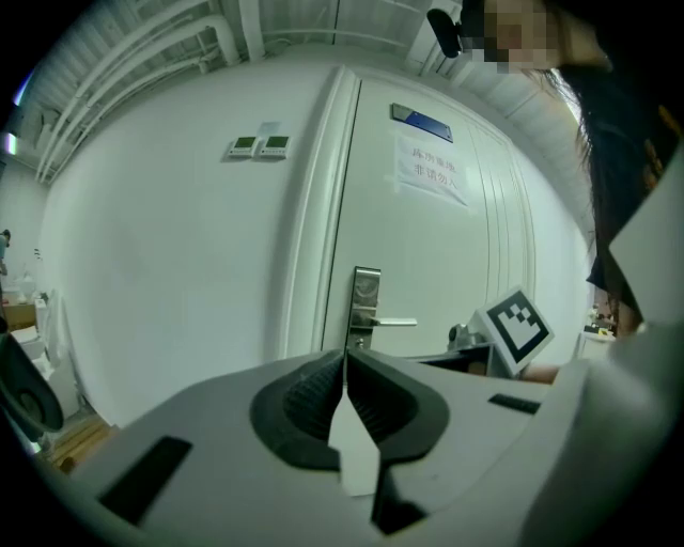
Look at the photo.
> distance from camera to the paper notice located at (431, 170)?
17.8 inches
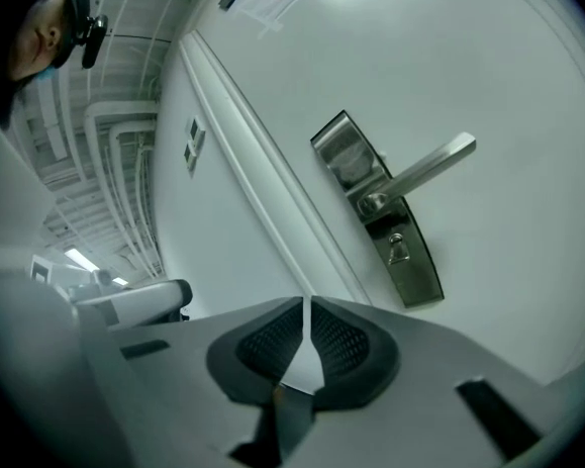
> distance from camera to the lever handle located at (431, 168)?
3.8 inches
